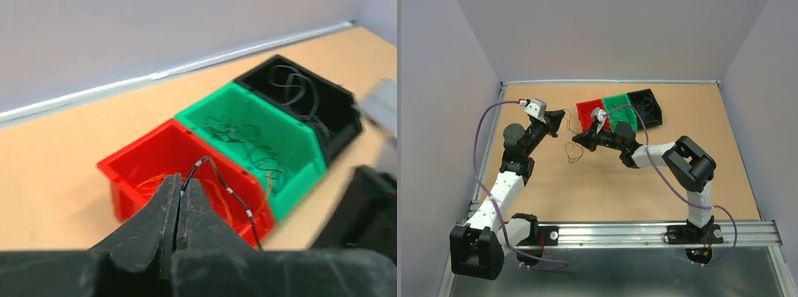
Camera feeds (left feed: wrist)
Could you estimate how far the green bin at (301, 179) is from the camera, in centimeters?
About 46.8 cm.
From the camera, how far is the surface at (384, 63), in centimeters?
76.7 cm, roughly.
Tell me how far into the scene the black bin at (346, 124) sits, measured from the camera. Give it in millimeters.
Around 566 mm.
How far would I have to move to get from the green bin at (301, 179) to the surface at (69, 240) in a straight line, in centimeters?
I'd say 29.0 cm.
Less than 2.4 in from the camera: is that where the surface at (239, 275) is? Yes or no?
Yes
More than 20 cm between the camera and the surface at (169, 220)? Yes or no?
No
